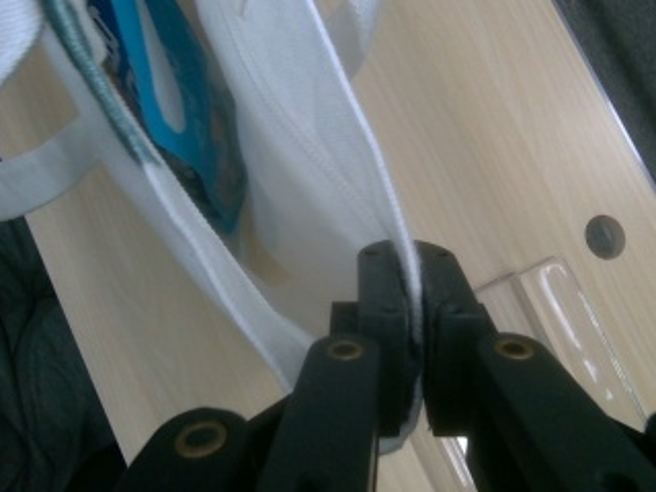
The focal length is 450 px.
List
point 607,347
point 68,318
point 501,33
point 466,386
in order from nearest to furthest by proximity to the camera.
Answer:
point 466,386, point 68,318, point 607,347, point 501,33

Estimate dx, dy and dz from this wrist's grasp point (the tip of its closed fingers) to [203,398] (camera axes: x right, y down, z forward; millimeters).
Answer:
(-124, 127, 286)

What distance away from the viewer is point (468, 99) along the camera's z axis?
0.467m

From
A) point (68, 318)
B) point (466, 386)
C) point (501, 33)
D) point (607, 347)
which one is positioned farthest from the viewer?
point (501, 33)

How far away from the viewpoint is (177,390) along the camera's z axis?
396 mm

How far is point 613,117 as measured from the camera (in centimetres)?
48.0

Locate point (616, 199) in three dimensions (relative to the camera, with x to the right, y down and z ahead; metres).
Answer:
(0.316, -0.051, 0.465)

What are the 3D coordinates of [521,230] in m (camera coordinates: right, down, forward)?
(0.202, -0.016, 0.450)

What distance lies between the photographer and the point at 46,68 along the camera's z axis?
0.432 metres

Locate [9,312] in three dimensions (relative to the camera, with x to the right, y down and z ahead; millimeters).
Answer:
(-320, 67, 471)

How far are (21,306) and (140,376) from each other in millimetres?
187

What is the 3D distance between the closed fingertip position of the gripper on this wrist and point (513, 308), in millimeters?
370

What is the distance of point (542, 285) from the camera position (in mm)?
442

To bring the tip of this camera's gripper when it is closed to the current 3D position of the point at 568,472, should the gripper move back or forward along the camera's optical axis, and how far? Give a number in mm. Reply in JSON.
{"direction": "back", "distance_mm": 66}

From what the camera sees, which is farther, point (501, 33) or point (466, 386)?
point (501, 33)

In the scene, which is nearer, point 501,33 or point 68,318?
point 68,318

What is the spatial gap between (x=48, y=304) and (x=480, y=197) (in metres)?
0.477

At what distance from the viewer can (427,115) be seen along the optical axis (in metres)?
0.460

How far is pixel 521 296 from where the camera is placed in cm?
43.8

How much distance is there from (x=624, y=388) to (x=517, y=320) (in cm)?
13.3

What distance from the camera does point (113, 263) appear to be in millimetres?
409

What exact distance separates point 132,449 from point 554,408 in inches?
16.18

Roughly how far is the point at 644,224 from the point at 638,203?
0.024m

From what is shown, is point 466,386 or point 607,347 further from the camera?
point 607,347

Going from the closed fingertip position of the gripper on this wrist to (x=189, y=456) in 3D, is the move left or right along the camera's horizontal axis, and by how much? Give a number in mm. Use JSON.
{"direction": "left", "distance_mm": 33}

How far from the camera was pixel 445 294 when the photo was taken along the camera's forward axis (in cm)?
8.2

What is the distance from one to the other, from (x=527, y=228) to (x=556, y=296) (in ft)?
0.247
